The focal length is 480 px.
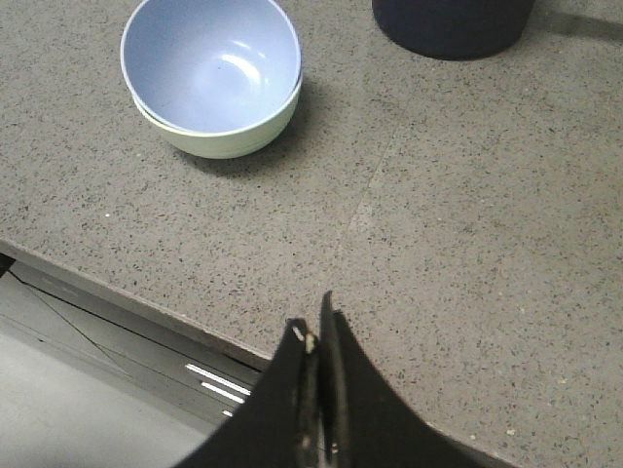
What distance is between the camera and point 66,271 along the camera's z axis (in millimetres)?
350

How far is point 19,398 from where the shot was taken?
107.8 cm

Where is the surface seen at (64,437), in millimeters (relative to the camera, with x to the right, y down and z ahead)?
(-519, 457, 1030)

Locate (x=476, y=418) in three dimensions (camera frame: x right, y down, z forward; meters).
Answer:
(0.099, 0.116, 0.285)

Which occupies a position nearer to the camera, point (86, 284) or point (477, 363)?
point (477, 363)

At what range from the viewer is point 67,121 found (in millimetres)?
433

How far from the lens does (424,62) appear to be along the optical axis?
18.27 inches

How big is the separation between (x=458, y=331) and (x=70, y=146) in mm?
347

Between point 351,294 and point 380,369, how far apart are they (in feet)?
0.174

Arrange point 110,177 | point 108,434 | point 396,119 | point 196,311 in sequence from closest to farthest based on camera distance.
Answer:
point 196,311 → point 110,177 → point 396,119 → point 108,434

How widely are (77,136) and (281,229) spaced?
0.683 feet

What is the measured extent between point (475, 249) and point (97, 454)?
3.223 feet

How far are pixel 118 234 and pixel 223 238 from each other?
8.0 centimetres

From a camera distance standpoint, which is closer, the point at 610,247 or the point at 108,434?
the point at 610,247

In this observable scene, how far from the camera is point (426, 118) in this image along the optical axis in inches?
16.66

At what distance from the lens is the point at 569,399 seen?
29.0 centimetres

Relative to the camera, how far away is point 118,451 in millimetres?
1011

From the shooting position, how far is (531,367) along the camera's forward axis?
11.85 inches

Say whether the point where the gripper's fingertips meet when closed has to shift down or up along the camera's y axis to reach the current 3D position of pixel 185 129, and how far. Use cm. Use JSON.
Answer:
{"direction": "up", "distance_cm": 9.9}

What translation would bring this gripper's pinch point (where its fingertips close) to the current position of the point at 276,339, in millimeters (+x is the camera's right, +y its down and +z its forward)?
(-24, 45, 198)

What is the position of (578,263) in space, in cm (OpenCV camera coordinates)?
(19.0, 2.9, 34.0)

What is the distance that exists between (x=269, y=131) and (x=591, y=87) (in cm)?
30.1

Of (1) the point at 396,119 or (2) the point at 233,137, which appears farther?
(1) the point at 396,119

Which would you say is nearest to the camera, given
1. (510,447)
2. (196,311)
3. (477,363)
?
(510,447)

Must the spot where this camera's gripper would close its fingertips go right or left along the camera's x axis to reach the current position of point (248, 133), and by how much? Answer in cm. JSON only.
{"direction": "left", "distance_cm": 4.6}

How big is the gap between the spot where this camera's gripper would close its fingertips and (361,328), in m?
0.207

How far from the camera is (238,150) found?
1.204ft
